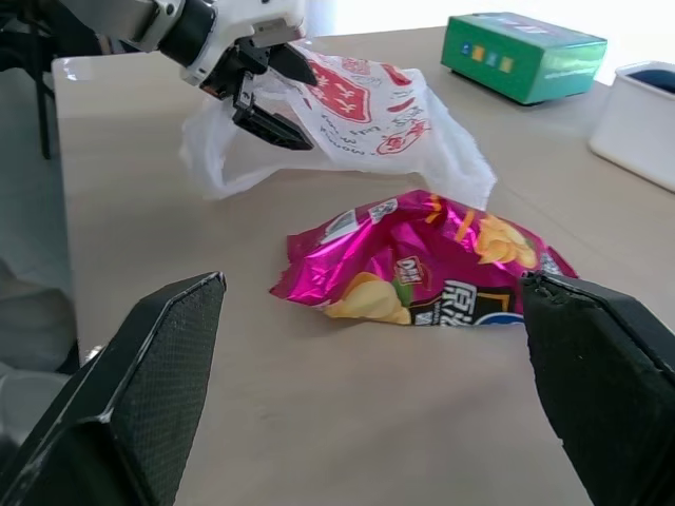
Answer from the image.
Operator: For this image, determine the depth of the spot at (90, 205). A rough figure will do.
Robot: 34 centimetres
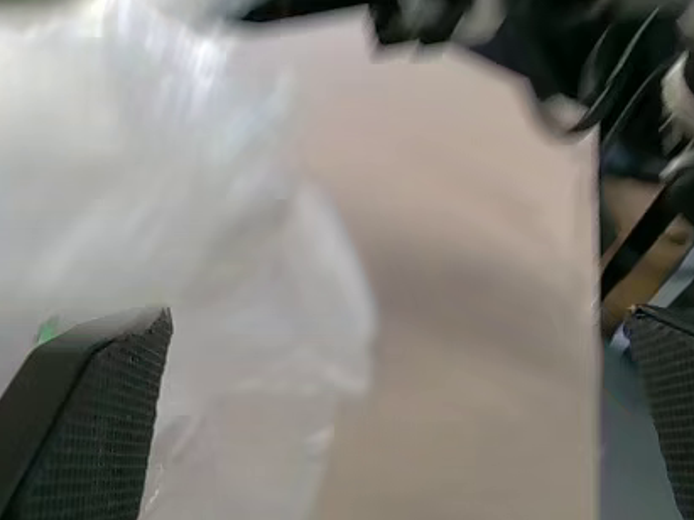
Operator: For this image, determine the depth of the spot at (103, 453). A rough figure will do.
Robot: 7 centimetres
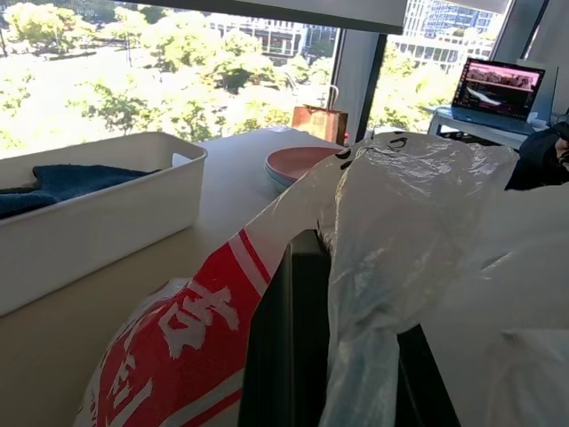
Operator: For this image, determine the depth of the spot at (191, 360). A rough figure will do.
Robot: 11 centimetres
